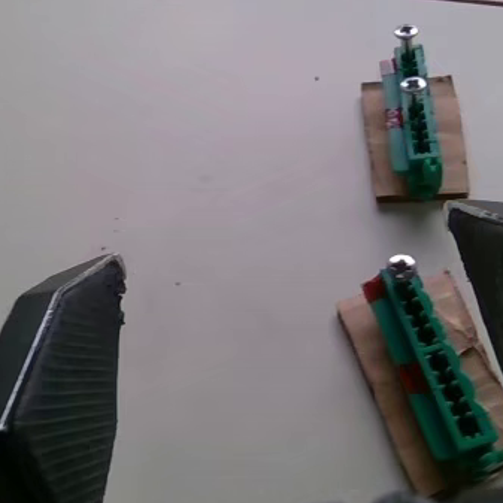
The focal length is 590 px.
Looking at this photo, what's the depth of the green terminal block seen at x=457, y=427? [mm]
The z-distance from the camera to the green terminal block seen at x=457, y=427 is 120mm.
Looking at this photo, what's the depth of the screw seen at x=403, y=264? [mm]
The z-distance from the camera to the screw seen at x=403, y=264 is 138mm.
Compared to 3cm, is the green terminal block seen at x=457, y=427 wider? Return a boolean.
False
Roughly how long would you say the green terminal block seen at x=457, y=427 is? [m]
The real-world length of the green terminal block seen at x=457, y=427 comes to approximately 0.048m.
